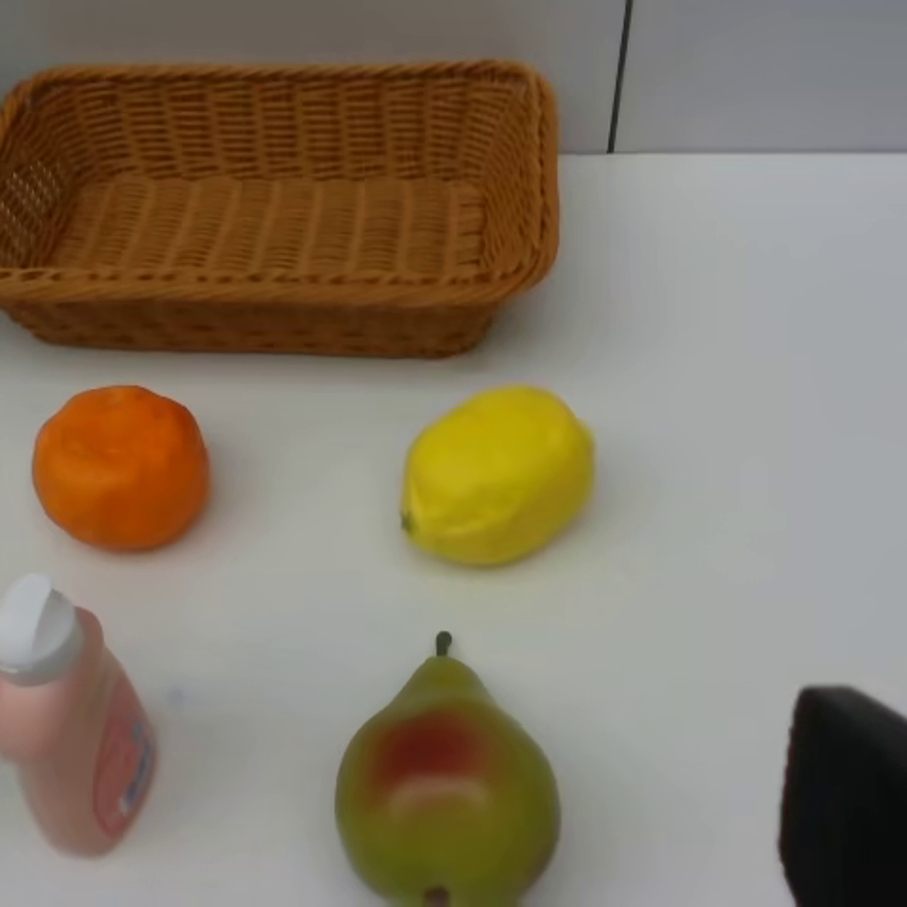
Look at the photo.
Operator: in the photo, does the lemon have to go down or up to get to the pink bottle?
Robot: down
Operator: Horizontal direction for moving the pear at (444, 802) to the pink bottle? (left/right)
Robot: left
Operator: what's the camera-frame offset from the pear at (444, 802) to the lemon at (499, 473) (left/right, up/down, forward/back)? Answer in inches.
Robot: 1.3 right / 3.8 up / 3.7 forward
